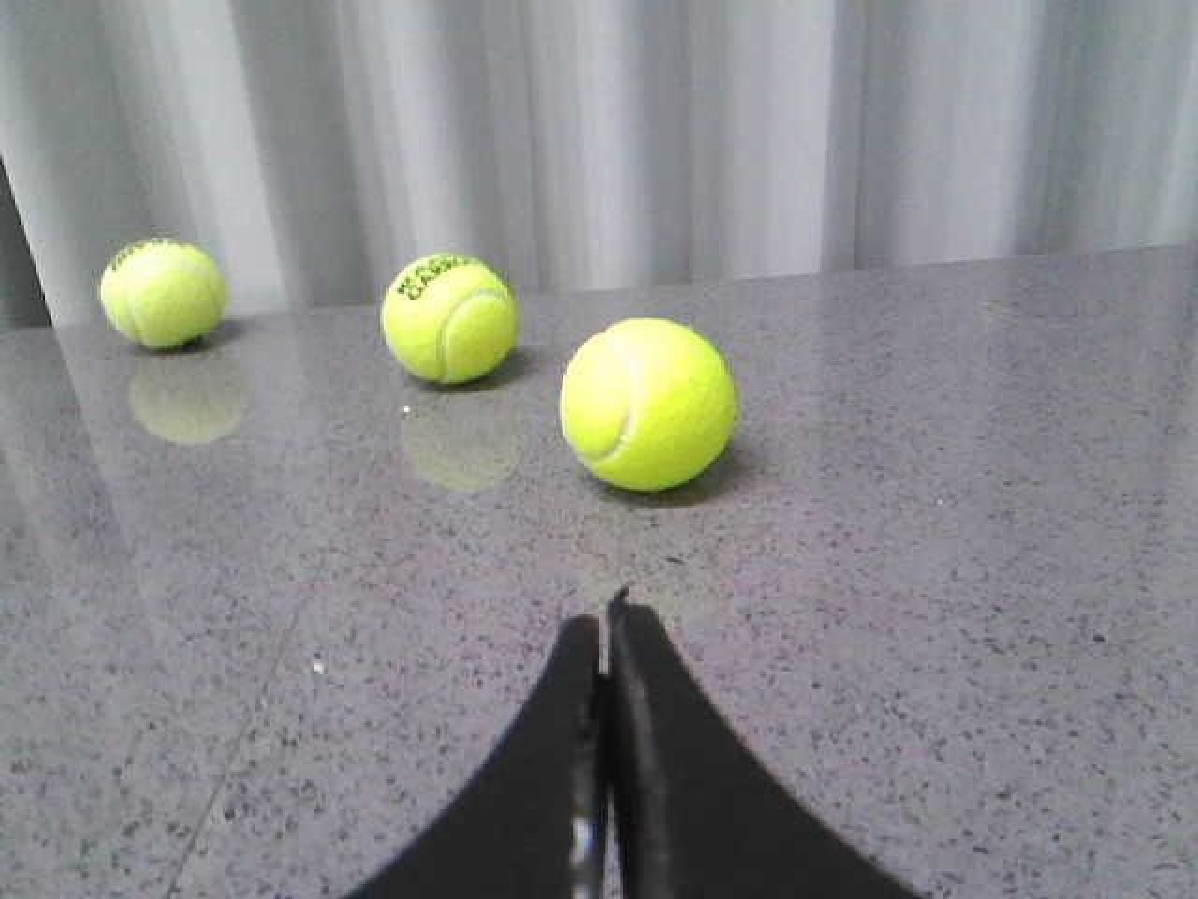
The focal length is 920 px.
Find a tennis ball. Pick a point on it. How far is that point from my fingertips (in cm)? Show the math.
Where the fingertips would meet: pixel (616, 680), depth: about 11.7 cm
Tennis ball: pixel (646, 407), depth: about 32.4 cm
Ahead = object depth - fingertip depth = 32.4 - 11.7 = 20.7 cm
Right of the fingertips: about 1.6 cm
Down from the fingertips: about -3.9 cm
Total distance = sqrt(ahead^2 + right^2 + down^2) = sqrt(20.7^2 + 1.6^2 + (-3.9)^2) = 21.1 cm
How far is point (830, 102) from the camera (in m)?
0.61
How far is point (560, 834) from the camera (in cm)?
6.9
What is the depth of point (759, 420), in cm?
41.4
